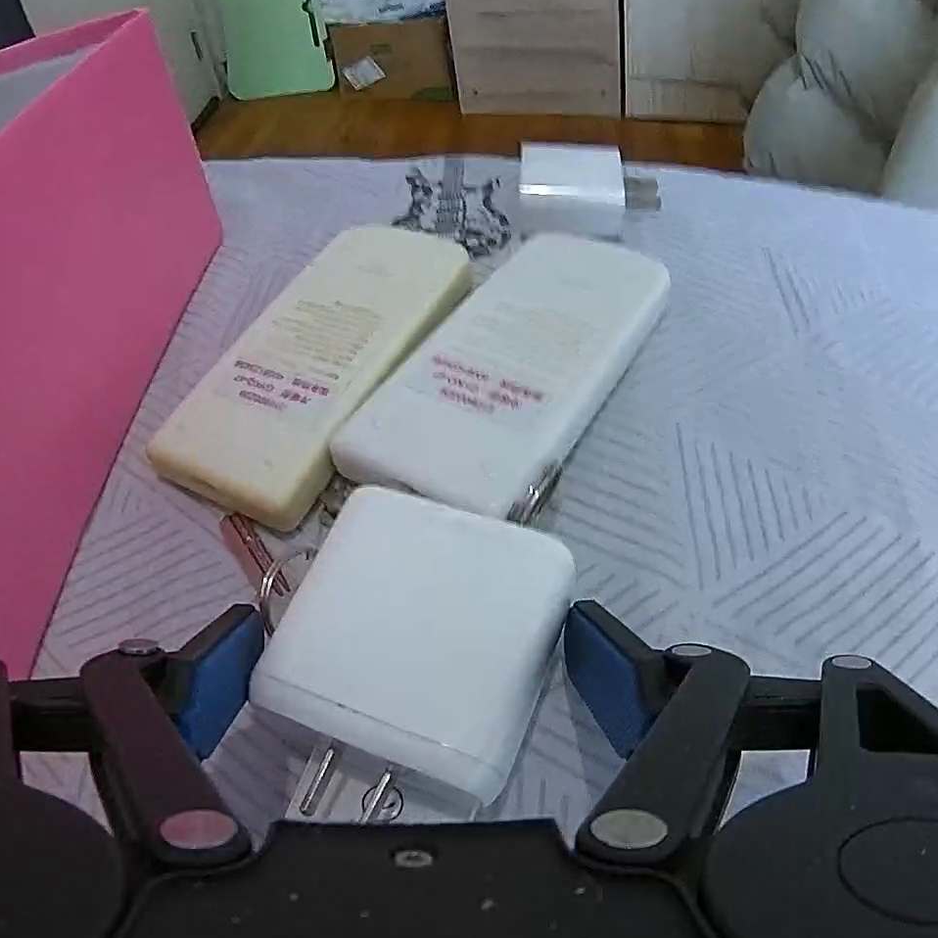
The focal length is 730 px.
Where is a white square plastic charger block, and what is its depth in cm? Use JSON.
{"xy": [418, 634], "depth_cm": 12.5}
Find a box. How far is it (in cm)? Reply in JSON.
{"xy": [412, 56], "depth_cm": 184.7}
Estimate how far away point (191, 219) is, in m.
0.268
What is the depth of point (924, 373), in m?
0.199
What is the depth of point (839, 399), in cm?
19.8
